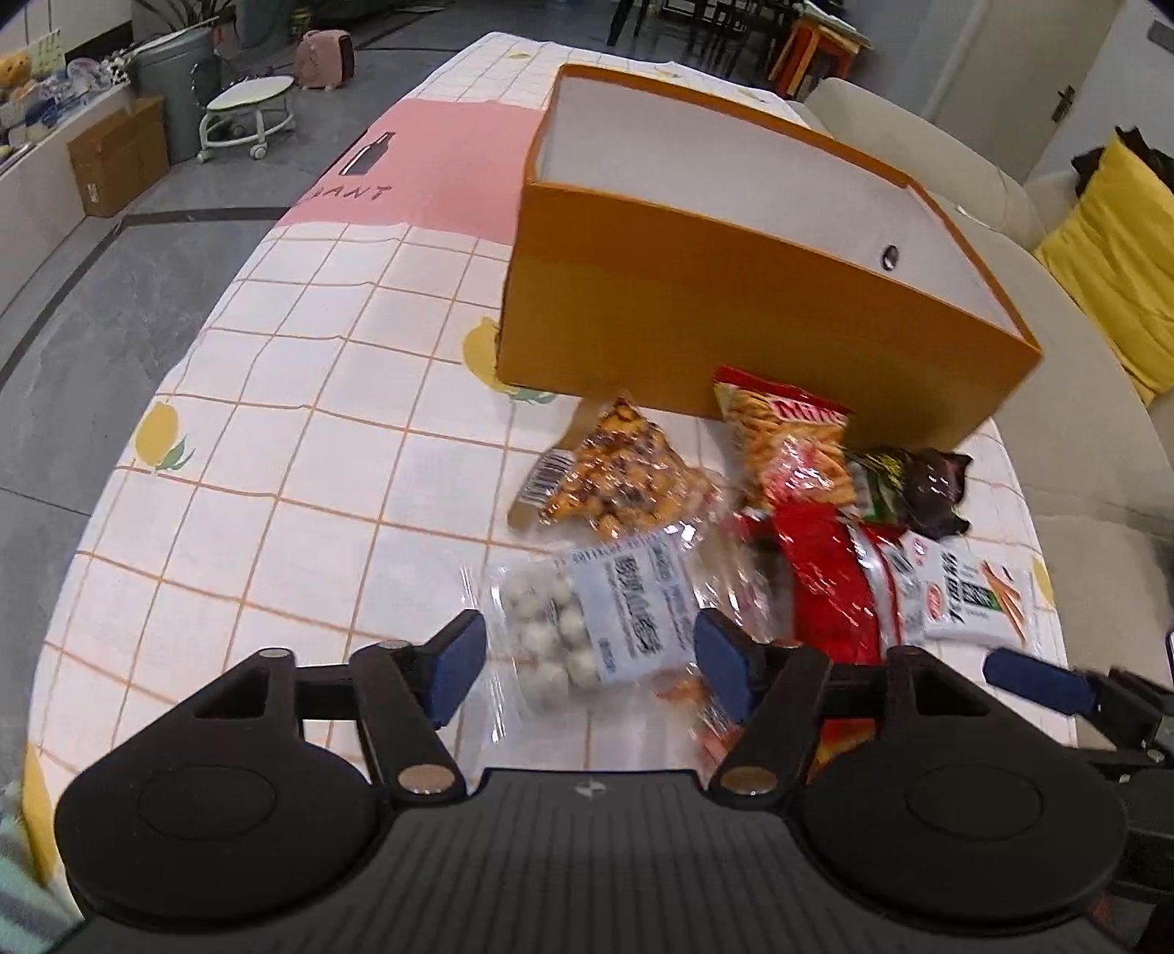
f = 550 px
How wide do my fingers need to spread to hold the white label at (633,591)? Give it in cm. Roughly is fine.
4 centimetres
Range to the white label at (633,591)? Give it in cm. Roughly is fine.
20 centimetres
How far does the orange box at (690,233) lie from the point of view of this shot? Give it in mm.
192 millimetres
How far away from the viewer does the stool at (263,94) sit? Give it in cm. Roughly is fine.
94 centimetres
